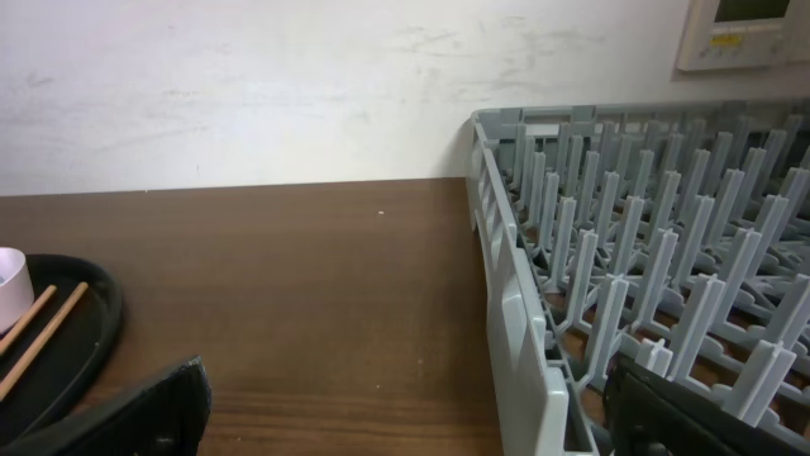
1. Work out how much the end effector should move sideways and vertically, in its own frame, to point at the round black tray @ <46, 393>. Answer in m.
Left: 0.265m; down: 0.167m.
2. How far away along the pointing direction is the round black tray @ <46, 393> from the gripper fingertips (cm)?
15.0cm.
